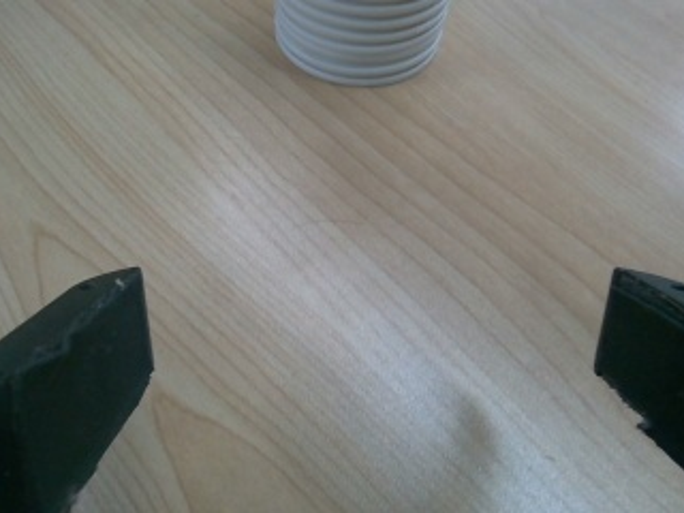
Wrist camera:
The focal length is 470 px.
**Question:** Please give distance of the surface at <398, 362> from the surface at <432, 340>.
**Answer:** 13 millimeters

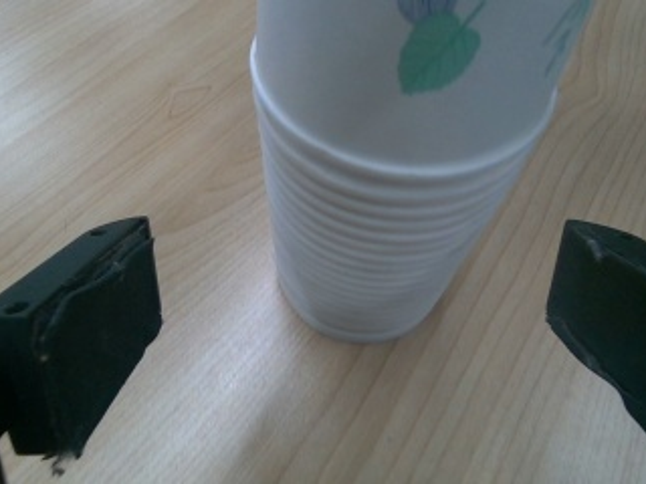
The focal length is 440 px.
**Question:** Please give distance of the surface at <49, 130> from the surface at <259, 378>.
[A] 175 millimeters [B] 443 millimeters [C] 278 millimeters
**Answer:** [A]

